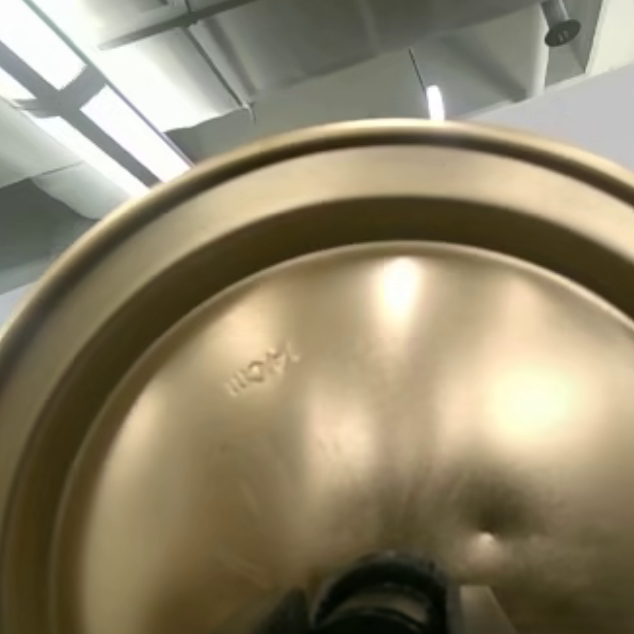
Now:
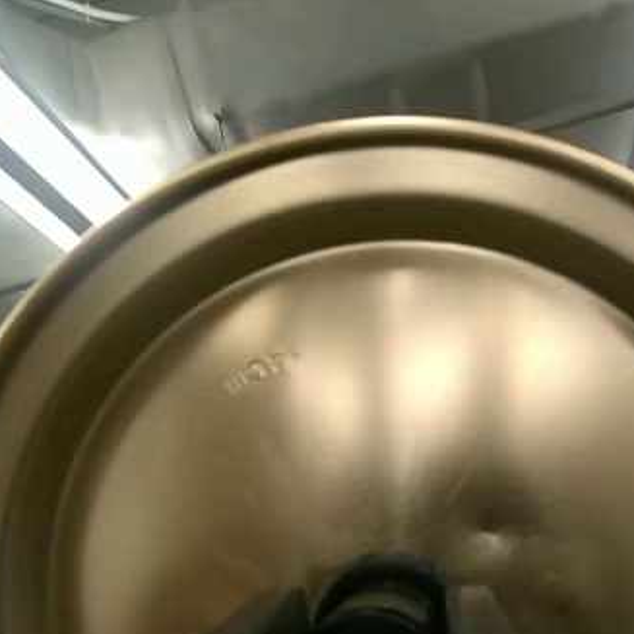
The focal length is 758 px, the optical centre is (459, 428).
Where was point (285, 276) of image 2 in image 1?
moved
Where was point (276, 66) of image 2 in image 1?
out of view
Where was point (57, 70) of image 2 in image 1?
out of view
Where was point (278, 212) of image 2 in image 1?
moved
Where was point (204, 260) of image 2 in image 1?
moved
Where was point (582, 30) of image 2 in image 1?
out of view
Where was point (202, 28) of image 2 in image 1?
out of view
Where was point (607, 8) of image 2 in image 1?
out of view
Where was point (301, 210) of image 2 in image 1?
moved
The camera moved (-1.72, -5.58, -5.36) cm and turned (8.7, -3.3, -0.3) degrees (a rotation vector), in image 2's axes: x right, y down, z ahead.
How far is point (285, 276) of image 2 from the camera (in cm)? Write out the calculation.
Match in image 1: it moved, so can't triangulate
Depth by eye ≈ 15.8 cm
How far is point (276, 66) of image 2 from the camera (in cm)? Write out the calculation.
Match in image 1: out of view, so can't triangulate
Depth by eye ≈ 201.5 cm
